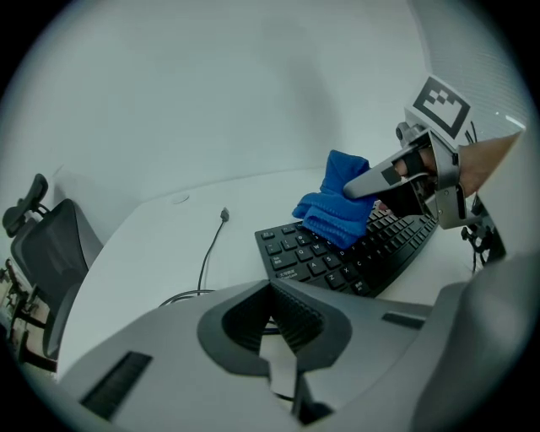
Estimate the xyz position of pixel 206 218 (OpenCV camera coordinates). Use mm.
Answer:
(-133, 5, 249)

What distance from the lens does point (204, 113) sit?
0.303 metres

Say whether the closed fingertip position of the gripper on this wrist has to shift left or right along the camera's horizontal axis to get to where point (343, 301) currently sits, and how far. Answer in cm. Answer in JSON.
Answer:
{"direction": "right", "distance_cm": 3.3}

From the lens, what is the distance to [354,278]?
108 millimetres

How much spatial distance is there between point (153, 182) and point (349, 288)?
0.583 m

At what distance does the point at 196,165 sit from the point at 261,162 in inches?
9.08

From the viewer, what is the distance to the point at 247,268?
153mm

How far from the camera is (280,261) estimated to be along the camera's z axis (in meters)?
0.131

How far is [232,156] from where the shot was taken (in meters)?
0.402

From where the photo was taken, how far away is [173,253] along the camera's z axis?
6.82 inches

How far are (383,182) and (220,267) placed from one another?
0.720 feet

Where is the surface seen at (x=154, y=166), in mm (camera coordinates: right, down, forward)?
(-387, -168, 325)

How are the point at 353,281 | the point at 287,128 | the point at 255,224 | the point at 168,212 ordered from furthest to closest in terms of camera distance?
the point at 287,128
the point at 168,212
the point at 255,224
the point at 353,281

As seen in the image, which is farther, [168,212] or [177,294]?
[168,212]

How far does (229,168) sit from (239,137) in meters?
0.112

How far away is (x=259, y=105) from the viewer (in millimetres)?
339

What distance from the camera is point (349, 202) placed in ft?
0.473

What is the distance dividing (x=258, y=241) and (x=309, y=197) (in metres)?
0.086

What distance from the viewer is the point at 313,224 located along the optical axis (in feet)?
0.501

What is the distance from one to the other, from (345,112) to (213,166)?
60.9 centimetres

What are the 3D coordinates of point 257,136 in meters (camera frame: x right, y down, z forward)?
(-0.042, -0.276, 0.394)

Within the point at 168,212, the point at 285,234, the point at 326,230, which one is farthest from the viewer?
the point at 168,212

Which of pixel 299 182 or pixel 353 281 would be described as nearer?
pixel 353 281

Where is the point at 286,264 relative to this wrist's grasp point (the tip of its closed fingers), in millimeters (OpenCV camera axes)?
(9, -3, 17)

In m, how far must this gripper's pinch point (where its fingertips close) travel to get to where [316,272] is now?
0.040

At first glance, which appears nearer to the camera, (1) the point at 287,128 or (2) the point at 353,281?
(2) the point at 353,281

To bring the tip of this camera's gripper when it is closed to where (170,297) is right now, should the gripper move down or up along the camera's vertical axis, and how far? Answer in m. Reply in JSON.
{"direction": "down", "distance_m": 0.045}
